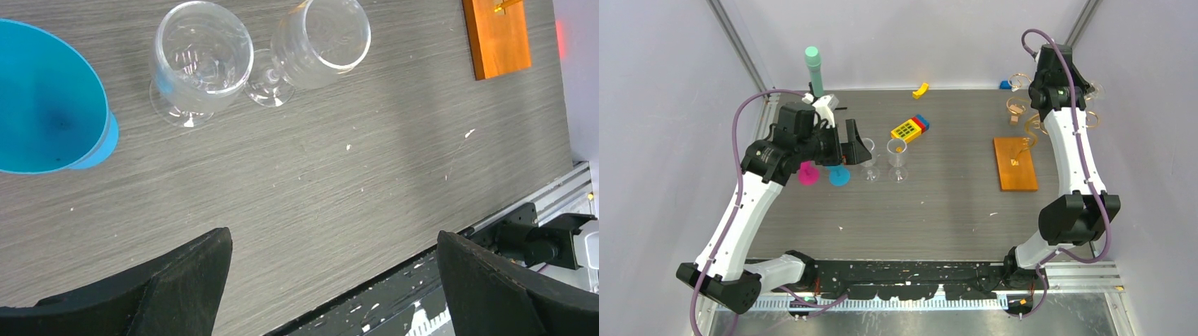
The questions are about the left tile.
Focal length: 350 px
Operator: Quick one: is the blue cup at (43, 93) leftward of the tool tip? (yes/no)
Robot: yes
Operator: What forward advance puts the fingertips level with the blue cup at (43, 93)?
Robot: The fingertips would come level with the blue cup at (43, 93) after a forward move of 14.5 cm.
